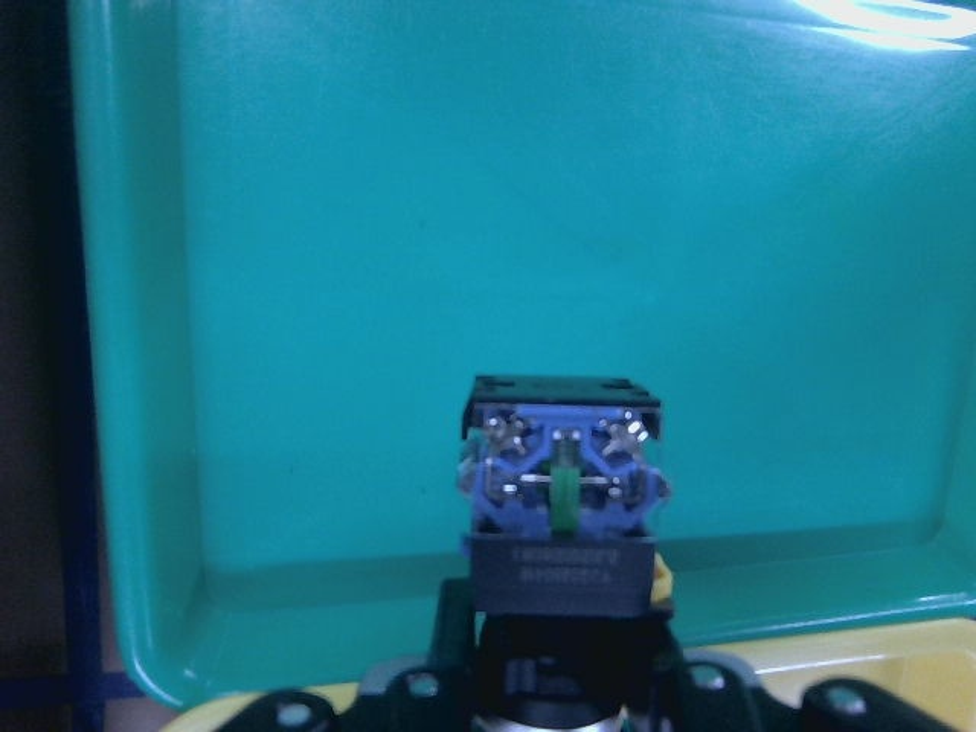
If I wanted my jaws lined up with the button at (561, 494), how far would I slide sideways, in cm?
right by 0.1
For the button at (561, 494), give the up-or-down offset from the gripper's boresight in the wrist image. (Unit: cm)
up by 3.8
